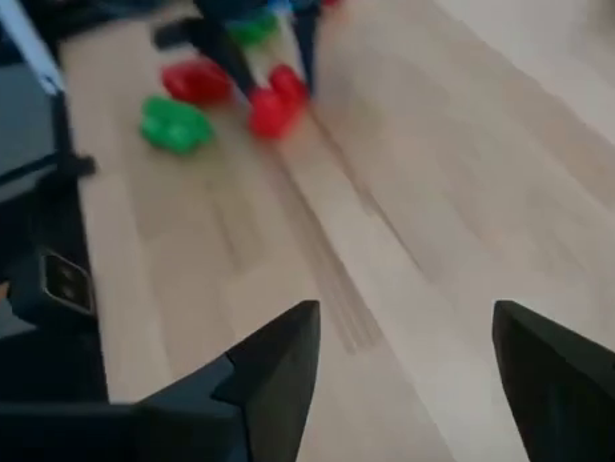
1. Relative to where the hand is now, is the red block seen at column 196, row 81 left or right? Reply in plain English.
To reach the red block seen at column 196, row 81, the hand has to go left.
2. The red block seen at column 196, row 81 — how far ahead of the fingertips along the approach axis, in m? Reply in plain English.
Depth-wise, along the approach, the red block seen at column 196, row 81 lies in front of the fingers by 0.369 meters.
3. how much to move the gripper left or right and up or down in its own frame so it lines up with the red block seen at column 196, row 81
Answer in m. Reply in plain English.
In the end effector's frame, pointing the fingers straight at the red block seen at column 196, row 81 calls for a shift of 0.184 meters to the left and 0.054 meters up.
